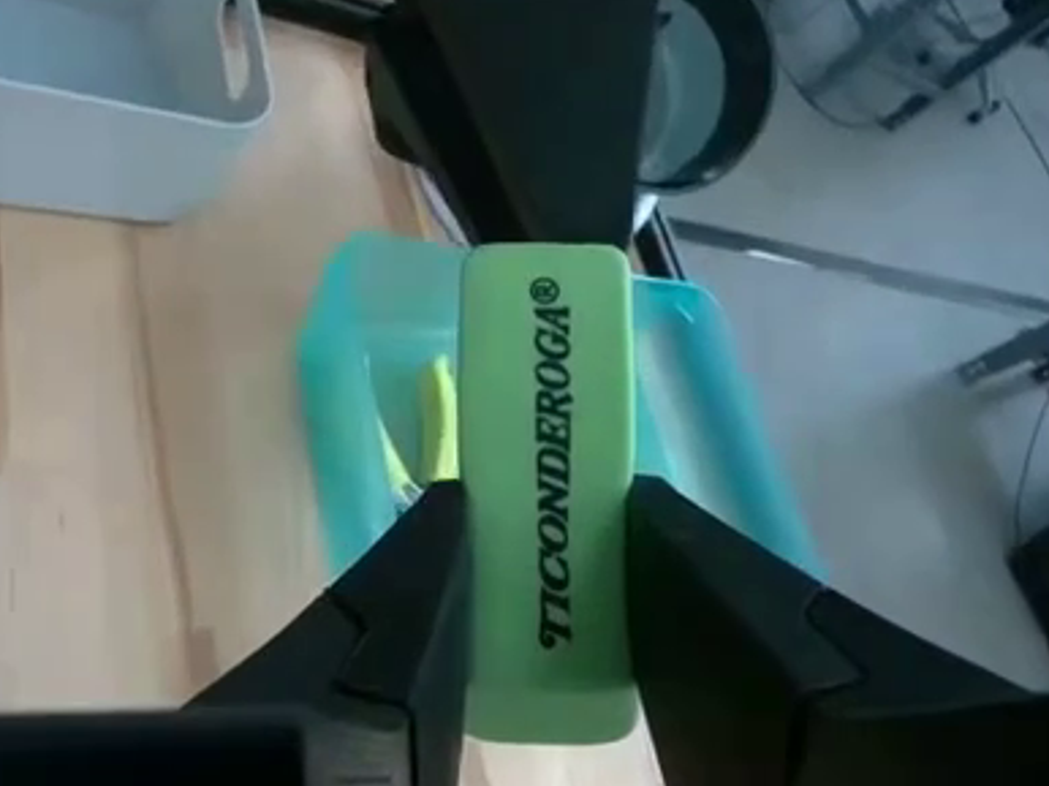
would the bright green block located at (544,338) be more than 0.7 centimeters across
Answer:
Yes
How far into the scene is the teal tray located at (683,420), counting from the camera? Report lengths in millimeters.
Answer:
541 millimeters
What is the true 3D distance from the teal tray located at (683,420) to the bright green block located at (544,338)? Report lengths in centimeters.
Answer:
44.8 centimeters
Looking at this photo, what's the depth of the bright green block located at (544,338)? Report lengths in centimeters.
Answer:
11.0 centimeters
